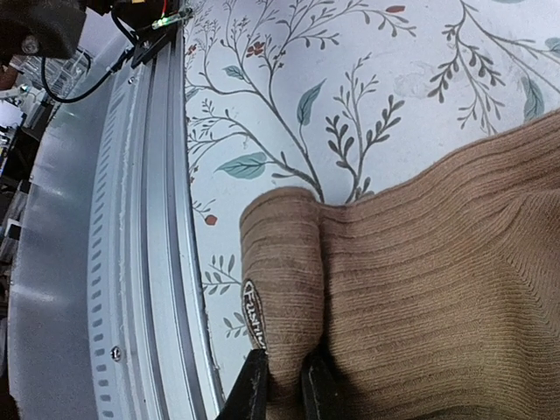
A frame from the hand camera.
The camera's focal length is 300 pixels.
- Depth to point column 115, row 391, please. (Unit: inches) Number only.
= 6
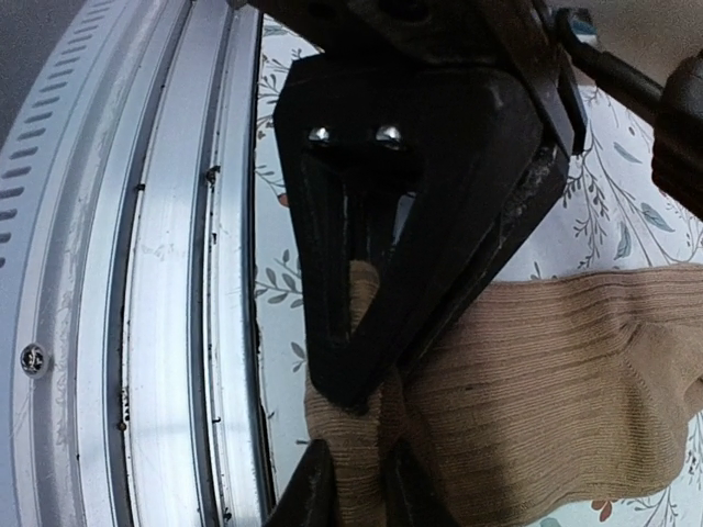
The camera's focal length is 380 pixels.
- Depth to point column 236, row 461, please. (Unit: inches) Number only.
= 4
